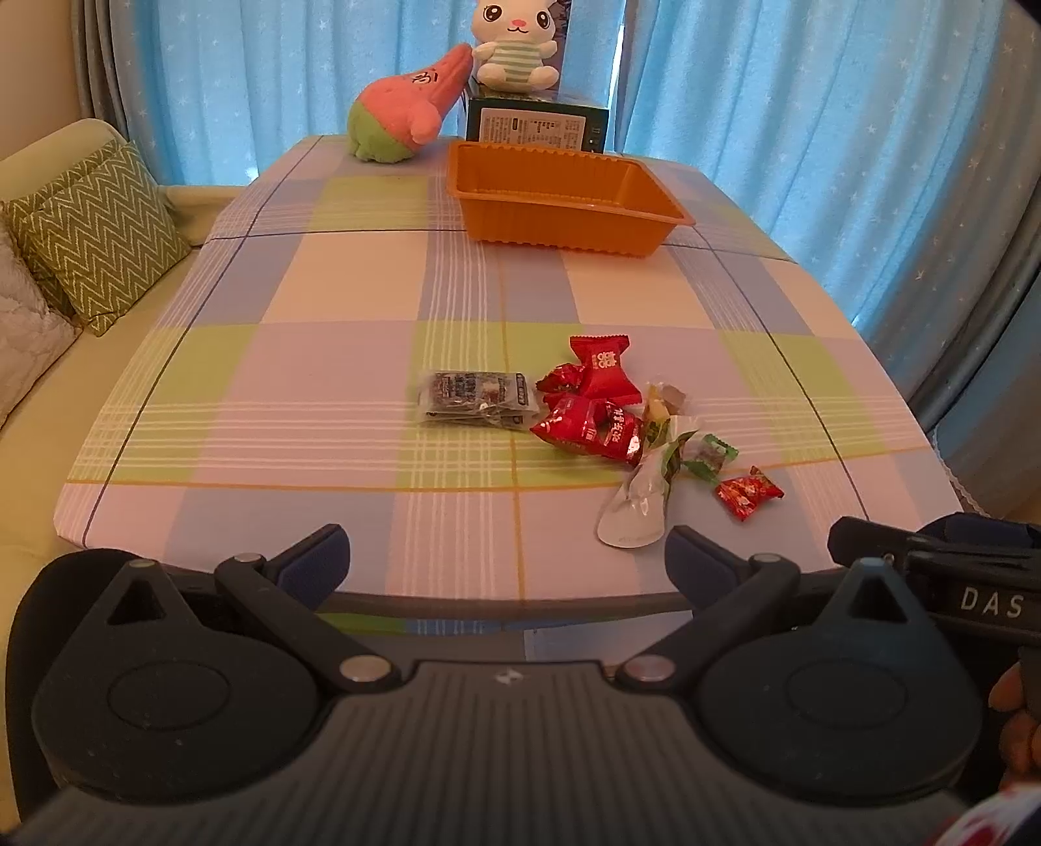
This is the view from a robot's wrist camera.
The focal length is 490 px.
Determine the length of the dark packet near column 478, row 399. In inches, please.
3.0 inches, roughly.
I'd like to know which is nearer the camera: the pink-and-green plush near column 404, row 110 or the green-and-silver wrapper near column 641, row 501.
Pretty sure it's the green-and-silver wrapper.
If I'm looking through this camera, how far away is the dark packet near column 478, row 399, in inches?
The depth is 13.2 inches.
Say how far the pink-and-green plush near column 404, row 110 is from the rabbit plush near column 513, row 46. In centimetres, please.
About 19.1 centimetres, straight-line.
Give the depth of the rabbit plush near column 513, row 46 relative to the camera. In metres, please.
Maybe 0.549 metres.
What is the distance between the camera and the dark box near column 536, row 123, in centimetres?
Its depth is about 61.2 centimetres.
